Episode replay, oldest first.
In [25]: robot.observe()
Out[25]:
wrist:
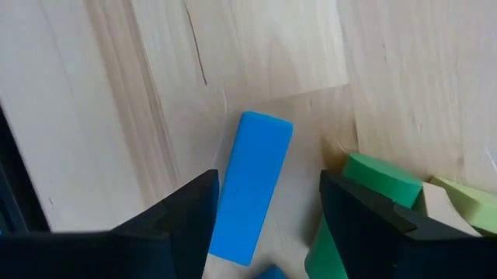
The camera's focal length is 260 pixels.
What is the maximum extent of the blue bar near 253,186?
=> approximately 8 cm
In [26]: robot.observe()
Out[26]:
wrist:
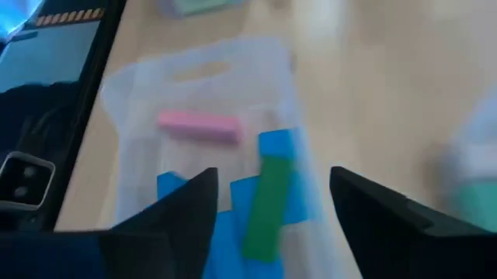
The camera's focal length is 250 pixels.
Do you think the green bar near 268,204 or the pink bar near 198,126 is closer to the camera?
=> the green bar
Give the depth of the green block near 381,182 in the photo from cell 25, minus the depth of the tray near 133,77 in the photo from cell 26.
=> -19 cm
